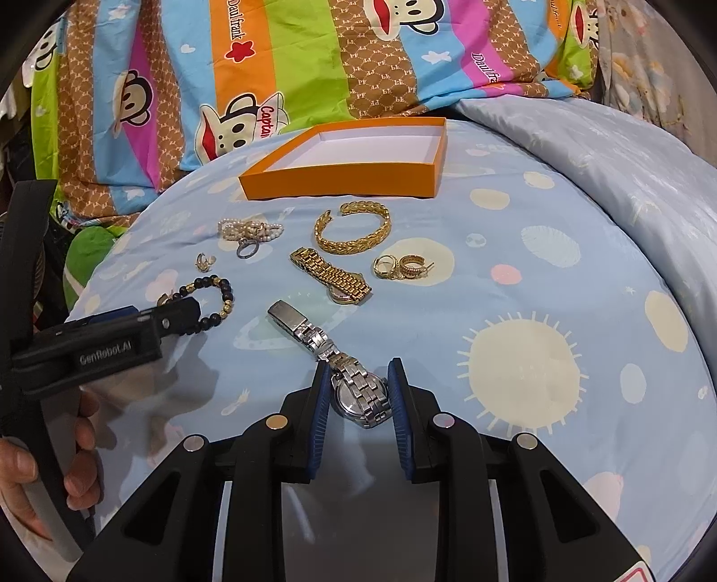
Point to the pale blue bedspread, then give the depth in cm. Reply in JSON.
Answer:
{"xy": [516, 251], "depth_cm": 16.5}

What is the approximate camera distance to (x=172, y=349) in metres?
0.159

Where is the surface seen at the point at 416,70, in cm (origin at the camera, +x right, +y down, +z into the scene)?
(11.5, -47.5, 41.3)

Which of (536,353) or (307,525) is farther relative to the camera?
(536,353)

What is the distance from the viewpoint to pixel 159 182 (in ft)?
1.642

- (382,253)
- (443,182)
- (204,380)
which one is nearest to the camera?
(204,380)

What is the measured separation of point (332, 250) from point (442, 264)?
7.5 cm

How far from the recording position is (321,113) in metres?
0.452

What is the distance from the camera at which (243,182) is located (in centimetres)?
26.6

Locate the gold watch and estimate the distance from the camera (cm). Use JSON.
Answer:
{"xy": [334, 278], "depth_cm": 16.7}

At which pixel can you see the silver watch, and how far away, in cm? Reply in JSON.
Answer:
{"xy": [359, 390], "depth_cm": 11.5}

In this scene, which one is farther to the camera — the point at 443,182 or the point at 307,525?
the point at 443,182

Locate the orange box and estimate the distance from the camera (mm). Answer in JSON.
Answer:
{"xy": [345, 181], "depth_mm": 233}

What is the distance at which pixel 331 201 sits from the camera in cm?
24.0

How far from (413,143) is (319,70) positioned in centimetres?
31.5

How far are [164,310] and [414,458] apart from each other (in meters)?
0.150

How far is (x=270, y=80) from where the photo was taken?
0.422 meters

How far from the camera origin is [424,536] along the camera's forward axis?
7.7cm

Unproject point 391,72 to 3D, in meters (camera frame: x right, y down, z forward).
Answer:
(0.065, -0.474, 0.426)

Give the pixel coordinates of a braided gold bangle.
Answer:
(354,228)

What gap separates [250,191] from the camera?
27.1cm

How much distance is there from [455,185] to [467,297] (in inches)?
5.47
